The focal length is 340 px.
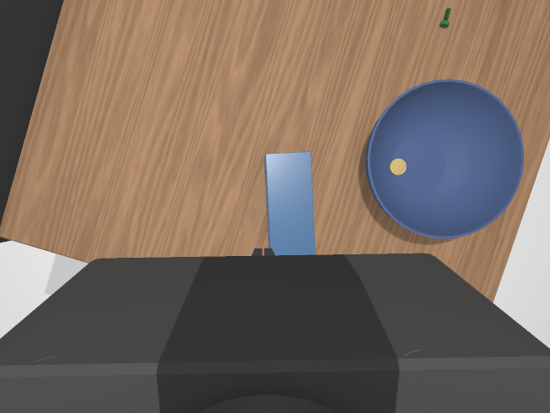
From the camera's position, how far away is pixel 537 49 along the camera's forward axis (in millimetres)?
479

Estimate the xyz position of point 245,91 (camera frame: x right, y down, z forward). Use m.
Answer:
(-0.040, -0.157, 0.458)

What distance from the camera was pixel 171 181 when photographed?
0.458 meters

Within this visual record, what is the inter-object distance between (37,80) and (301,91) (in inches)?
13.78

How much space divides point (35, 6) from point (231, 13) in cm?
23.5

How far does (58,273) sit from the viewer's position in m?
1.112

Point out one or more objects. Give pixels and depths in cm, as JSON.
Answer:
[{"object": "coin", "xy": [398, 166], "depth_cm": 46.8}, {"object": "block", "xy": [290, 203], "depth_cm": 39.6}, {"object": "bolt", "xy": [445, 21], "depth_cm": 45.9}, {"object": "bowl", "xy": [445, 159], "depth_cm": 47.5}]

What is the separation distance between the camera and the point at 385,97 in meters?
0.470

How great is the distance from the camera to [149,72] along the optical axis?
0.449 meters

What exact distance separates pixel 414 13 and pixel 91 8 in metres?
0.433

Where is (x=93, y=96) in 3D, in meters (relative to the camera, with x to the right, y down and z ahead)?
(-0.244, -0.149, 0.447)

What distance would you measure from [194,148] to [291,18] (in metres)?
0.219

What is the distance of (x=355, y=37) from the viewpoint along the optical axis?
46.4 centimetres

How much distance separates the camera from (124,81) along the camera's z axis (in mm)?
448

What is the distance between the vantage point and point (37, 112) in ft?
1.454
